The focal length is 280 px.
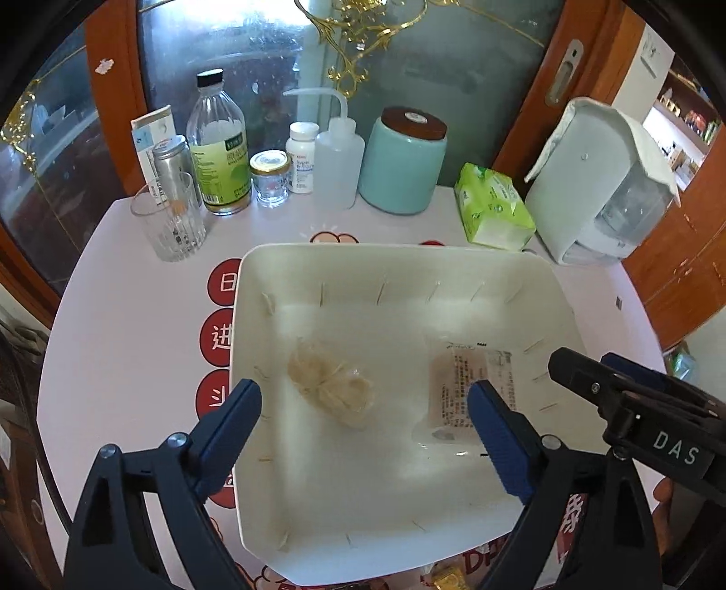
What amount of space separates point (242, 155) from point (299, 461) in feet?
1.11

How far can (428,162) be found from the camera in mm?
311

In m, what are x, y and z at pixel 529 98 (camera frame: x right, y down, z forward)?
(0.282, -0.351, 0.303)

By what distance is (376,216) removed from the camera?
14.81 inches

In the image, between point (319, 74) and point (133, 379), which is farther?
point (319, 74)

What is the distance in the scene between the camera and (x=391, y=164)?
1.040 ft

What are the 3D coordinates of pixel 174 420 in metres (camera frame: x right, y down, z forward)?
(-0.177, 0.106, 0.205)

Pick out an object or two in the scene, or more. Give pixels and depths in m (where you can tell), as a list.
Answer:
- squeeze bottle (338,158): 0.301 m
- white bin (513,272): 0.284 m
- green-label bottle (220,145): 0.246 m
- teal canister (402,163): 0.311 m
- green tissue pack (492,213): 0.341 m
- glass (170,222)

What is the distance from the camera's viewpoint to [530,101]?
0.31 meters

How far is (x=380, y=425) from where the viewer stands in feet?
0.78

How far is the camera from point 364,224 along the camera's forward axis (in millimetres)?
365

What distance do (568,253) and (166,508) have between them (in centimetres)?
53.8

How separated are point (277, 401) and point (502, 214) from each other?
0.36 m

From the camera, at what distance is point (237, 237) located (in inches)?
12.71

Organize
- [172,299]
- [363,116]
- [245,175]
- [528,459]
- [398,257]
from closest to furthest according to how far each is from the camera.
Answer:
[528,459]
[398,257]
[172,299]
[245,175]
[363,116]

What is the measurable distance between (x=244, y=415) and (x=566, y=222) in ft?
1.59

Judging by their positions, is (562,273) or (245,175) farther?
(562,273)

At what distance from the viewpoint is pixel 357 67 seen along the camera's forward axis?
27.9cm
